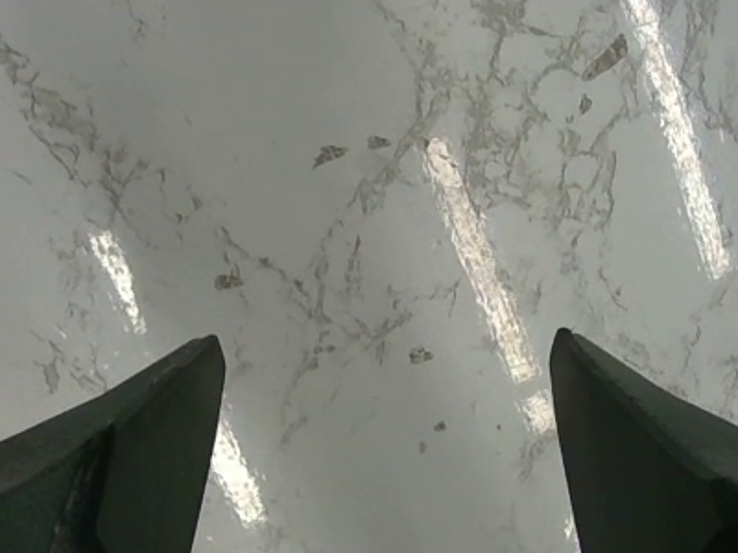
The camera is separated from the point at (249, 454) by 29.5 cm.
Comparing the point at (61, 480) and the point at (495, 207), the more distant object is the point at (495, 207).
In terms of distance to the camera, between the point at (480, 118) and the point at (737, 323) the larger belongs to the point at (737, 323).
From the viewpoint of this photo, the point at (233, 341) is 28.5 cm away.
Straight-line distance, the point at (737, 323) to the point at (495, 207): 14.0 cm.
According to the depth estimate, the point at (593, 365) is 12.2 cm from the camera.
